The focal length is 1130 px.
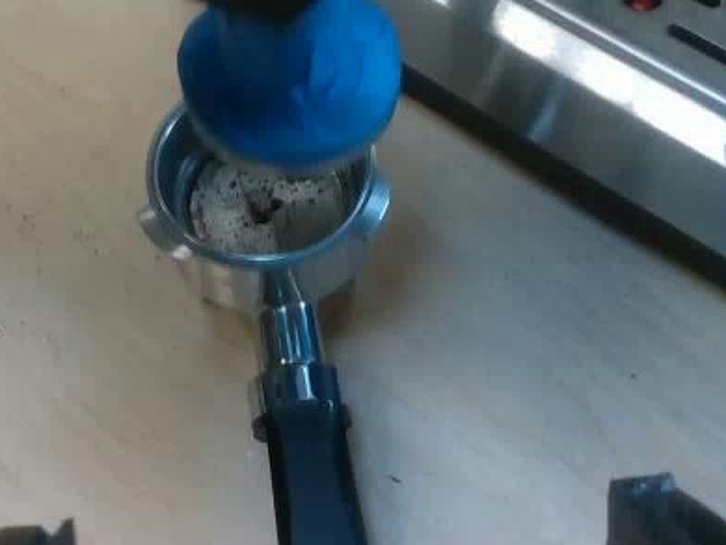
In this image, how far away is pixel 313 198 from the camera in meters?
0.31

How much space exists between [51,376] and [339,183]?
0.344ft

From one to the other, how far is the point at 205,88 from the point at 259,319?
2.95 inches

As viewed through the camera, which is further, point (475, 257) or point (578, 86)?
point (475, 257)

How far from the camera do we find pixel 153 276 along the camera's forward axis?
35.2 cm

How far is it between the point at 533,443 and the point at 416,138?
115 mm

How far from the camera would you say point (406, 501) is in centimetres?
31.0

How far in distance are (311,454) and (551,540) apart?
71 millimetres

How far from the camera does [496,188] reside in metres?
0.37

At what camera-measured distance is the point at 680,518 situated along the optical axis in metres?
0.10

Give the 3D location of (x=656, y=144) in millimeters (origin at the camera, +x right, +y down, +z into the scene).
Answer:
(79, -35, 315)

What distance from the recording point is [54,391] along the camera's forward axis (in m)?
0.33

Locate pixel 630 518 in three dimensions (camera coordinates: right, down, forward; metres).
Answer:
(0.026, 0.024, 0.111)

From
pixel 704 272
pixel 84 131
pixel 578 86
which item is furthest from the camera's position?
pixel 84 131

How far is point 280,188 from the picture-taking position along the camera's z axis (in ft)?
1.03

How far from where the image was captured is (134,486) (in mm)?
313

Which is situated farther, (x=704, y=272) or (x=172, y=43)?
(x=172, y=43)

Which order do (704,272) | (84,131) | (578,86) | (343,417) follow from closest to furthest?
(343,417), (578,86), (704,272), (84,131)

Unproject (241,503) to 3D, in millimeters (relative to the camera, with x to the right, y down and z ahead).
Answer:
(-34, 64, 310)

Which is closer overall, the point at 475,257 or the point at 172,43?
the point at 475,257

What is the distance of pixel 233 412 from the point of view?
32.6 cm

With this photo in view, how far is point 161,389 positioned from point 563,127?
0.14 metres

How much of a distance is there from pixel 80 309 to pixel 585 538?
163 millimetres
